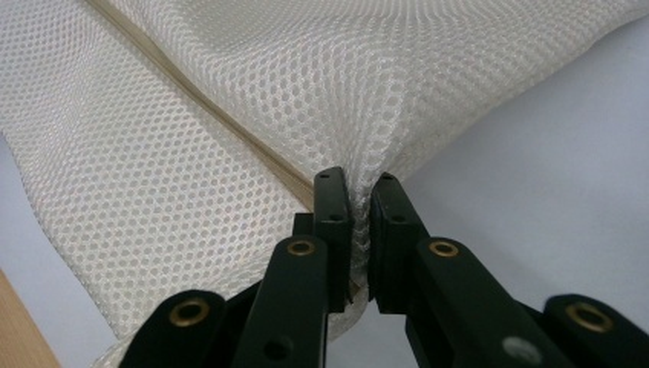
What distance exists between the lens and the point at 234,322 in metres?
0.06

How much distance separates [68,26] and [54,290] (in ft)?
0.51

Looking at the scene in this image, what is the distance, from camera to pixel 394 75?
9.7cm

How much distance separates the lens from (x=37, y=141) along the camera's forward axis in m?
0.18

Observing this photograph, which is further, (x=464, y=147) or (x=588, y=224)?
(x=464, y=147)

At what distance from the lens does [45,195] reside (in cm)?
16.3

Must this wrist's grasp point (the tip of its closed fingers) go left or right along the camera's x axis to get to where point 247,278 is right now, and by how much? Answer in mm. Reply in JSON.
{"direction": "left", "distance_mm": 34}

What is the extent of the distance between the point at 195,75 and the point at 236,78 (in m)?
0.04

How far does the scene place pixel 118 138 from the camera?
0.17 m

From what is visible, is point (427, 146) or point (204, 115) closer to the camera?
point (427, 146)

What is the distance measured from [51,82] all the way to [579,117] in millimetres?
288

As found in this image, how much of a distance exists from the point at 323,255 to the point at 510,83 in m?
0.09

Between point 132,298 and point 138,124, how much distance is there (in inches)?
3.32

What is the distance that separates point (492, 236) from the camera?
0.505 ft

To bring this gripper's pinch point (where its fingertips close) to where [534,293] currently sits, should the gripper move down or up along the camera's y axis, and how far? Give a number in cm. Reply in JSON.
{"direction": "down", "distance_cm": 4.0}

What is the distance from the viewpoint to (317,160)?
0.403ft

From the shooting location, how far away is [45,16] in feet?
0.66

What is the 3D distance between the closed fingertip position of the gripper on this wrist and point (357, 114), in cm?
2.9

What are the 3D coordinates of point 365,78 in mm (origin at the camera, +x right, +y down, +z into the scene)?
(13, -32, 101)

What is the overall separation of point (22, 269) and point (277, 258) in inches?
8.94

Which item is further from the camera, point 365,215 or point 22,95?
point 22,95

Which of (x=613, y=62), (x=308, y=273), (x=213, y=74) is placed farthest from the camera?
(x=613, y=62)

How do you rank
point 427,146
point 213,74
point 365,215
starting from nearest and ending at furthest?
point 365,215
point 427,146
point 213,74

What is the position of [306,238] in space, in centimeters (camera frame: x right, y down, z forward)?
(-0.4, 1.2, 7.4)

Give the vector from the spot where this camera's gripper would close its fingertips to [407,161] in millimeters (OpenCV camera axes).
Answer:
(21, -14, 6)

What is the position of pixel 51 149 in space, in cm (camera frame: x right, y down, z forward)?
(-14.4, -1.8, 17.4)

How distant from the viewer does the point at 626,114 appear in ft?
0.53
